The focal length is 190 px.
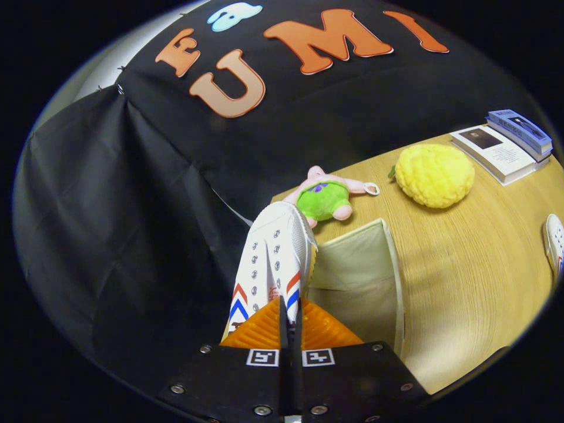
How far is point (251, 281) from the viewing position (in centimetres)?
15.6

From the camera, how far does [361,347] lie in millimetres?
59

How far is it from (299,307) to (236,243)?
92.3 centimetres

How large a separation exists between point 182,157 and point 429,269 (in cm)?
99.7

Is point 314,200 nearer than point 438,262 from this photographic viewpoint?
No

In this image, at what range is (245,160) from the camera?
0.80 metres

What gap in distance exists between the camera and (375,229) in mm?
192

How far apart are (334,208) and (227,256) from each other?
27.88 inches

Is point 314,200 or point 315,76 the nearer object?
point 314,200

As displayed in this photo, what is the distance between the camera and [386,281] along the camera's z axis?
0.25 metres

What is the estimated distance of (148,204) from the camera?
2.153ft

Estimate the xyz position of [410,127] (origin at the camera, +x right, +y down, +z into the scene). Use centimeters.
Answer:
(45.3, -35.4, 51.2)

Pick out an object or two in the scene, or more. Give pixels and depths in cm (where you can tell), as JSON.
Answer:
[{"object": "open beige storage box", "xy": [395, 276]}, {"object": "white sneaker", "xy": [274, 258], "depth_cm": 15.5}, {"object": "yellow knitted ball", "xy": [434, 175], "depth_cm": 25.8}, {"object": "wooden table", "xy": [474, 276]}]

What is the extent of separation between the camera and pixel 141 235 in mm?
594

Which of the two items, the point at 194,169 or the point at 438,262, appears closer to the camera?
the point at 438,262

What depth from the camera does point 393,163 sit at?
1.629 feet

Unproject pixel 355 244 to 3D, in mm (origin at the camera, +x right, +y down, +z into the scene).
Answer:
(86, 43, 211)

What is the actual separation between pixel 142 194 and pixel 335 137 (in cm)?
79.7
